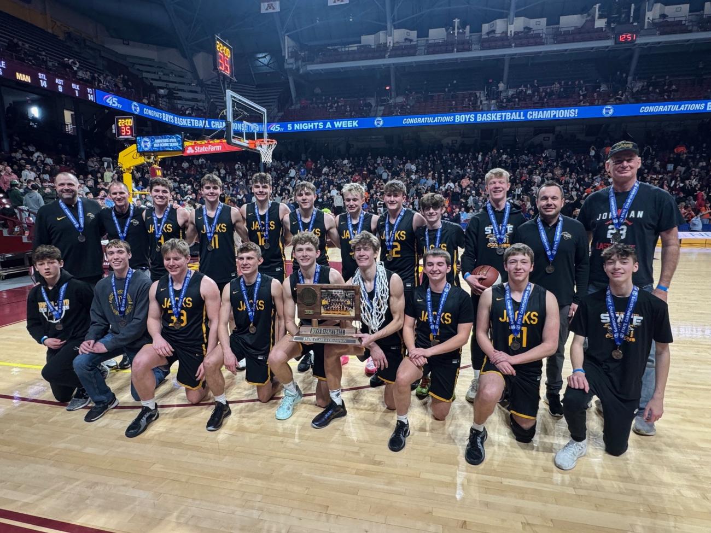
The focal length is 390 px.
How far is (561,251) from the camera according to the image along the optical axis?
10.4 feet

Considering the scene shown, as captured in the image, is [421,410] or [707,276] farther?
[707,276]

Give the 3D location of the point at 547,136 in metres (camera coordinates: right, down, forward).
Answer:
(10.88, -7.37, 22.14)

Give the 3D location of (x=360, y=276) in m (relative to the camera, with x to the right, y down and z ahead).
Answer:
(0.05, 0.09, 3.43)

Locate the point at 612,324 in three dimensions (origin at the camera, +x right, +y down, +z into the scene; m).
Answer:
(1.84, 0.42, 2.80)

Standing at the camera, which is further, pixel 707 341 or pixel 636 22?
pixel 636 22

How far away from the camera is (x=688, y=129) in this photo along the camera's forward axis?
65.6 feet

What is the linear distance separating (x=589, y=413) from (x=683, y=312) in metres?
4.26

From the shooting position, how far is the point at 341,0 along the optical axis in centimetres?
2183

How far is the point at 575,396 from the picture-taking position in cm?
273

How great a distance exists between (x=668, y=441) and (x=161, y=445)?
3.96m

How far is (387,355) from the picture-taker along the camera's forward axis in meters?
3.42

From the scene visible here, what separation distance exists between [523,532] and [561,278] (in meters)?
1.87

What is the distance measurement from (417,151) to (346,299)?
20841 mm

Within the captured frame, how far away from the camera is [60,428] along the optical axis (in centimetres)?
336

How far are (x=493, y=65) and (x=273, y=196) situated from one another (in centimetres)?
1507

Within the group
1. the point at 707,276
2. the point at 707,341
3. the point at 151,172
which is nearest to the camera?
the point at 707,341

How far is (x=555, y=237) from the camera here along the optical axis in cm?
319

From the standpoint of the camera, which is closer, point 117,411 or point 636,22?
point 117,411

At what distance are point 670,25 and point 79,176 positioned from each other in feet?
93.6

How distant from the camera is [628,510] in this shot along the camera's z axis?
7.78 ft

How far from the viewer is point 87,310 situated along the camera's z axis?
12.5ft

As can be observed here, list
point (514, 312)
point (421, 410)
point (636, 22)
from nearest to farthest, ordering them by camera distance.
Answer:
point (514, 312)
point (421, 410)
point (636, 22)
